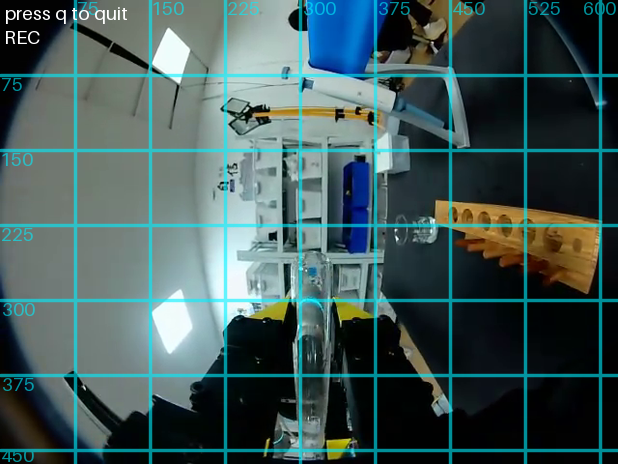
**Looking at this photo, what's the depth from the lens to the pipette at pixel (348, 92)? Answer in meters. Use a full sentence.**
The pipette at pixel (348, 92) appears at a camera distance of 0.20 m.

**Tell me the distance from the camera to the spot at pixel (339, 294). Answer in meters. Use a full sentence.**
Relative to the camera, the spot at pixel (339, 294) sits at a depth of 2.12 m.

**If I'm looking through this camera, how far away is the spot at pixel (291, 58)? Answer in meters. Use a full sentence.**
In camera coordinates, the spot at pixel (291, 58) has a depth of 2.04 m.

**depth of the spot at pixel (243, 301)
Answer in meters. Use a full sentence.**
In this image, the depth of the spot at pixel (243, 301) is roughly 2.64 m.

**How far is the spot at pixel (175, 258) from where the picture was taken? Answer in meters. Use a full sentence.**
Seen from the camera, the spot at pixel (175, 258) lies at a depth of 1.98 m.

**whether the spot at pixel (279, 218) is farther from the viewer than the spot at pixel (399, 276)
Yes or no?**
Yes

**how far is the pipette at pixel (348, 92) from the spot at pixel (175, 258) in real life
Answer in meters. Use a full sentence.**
Measured point to point, the spot at pixel (175, 258) and the pipette at pixel (348, 92) are 2.49 m apart.

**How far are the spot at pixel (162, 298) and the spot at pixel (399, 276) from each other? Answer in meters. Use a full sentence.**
The Euclidean distance from the spot at pixel (162, 298) to the spot at pixel (399, 276) measures 2.27 m.

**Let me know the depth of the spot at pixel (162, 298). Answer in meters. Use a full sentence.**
The depth of the spot at pixel (162, 298) is 1.66 m.

